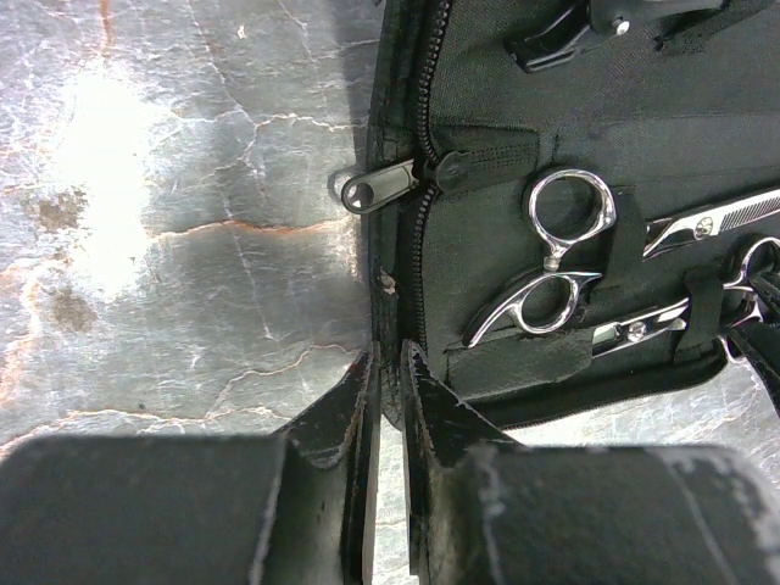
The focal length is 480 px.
Q1. Does shifting the gripper rightward move it toward the black case at pixel (673, 118)? Format: JSON
A1. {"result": true}

Q2. Answer right or left: which side of the gripper is the black clip at pixel (586, 24) on in the image? Format: JSON
A2. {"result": "right"}

Q3. If the gripper moves 80 mm forward, will its fingertips overshoot the black case at pixel (673, 118)? Format: JSON
A3. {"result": true}

Q4. With respect to the picture, does the black clip at pixel (586, 24) head down or up to reach the black case at pixel (673, 118)? Format: JSON
A4. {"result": "down"}

